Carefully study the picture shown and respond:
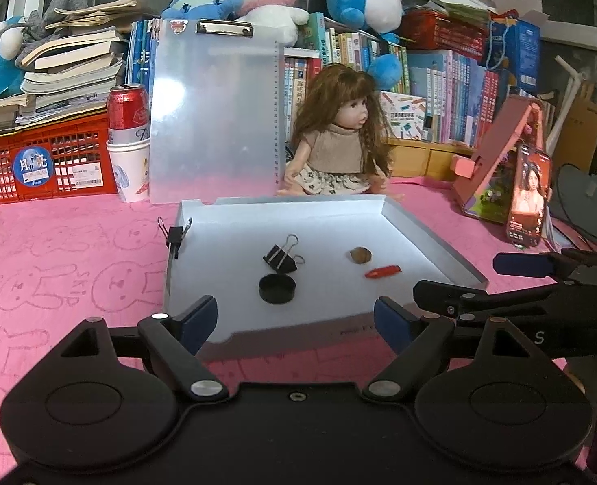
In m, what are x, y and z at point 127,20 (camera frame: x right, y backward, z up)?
(-0.285, -0.341, 0.363)

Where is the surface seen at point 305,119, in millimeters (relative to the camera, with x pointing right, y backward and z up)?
(12, -465, 199)

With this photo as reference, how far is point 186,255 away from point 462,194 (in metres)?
0.480

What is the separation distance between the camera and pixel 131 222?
374mm

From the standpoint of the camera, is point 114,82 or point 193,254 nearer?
point 193,254

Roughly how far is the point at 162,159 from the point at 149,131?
50 mm

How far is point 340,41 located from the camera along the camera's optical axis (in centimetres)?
51.3

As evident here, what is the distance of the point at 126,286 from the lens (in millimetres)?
264

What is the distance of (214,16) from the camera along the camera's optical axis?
41.4 cm

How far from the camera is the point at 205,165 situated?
0.444 metres

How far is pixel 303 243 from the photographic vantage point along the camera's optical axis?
0.360m

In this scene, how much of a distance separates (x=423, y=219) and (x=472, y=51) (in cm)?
49.6

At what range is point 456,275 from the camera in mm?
310

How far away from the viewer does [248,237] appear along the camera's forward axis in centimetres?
35.9

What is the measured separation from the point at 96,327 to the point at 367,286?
0.260m

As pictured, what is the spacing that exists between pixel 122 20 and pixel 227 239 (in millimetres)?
412

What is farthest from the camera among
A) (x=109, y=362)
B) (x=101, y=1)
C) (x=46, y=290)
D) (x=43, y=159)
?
(x=101, y=1)

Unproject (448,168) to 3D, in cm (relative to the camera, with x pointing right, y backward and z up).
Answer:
(34.6, -62.4, 16.7)

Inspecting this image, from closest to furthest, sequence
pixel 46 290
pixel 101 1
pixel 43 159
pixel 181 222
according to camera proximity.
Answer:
pixel 46 290 → pixel 181 222 → pixel 43 159 → pixel 101 1

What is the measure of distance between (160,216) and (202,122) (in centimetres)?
16.2

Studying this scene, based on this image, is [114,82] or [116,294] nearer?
[116,294]

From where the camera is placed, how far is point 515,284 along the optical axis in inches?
12.70

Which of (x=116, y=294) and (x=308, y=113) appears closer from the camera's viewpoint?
(x=116, y=294)
